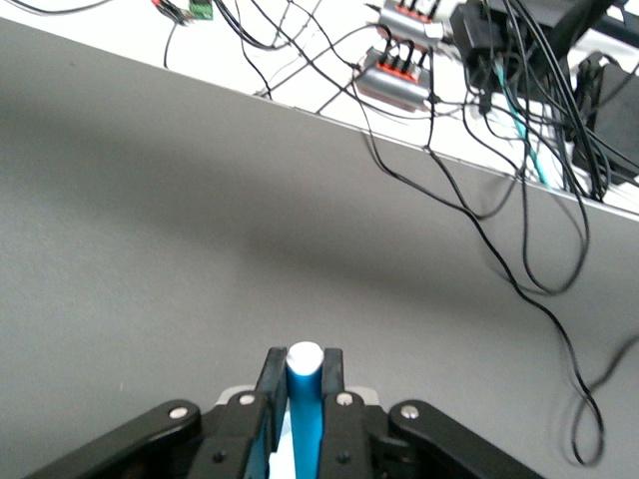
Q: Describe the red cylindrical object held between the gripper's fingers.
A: It's blue with a white end, not red.
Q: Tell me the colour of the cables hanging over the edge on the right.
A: The hanging cables are black.
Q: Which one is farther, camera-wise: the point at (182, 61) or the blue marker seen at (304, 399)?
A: For the point at (182, 61) versus the blue marker seen at (304, 399), the deeper object is the point at (182, 61).
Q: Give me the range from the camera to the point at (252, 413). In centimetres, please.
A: In this image, the depth of the point at (252, 413) is roughly 11.2 centimeters.
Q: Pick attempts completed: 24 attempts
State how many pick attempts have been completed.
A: 24 attempts
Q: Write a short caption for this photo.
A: Robot gripper beside tangled wiring
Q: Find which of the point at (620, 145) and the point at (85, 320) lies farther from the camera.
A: Out of the point at (620, 145) and the point at (85, 320), the one further from the camera is the point at (620, 145).
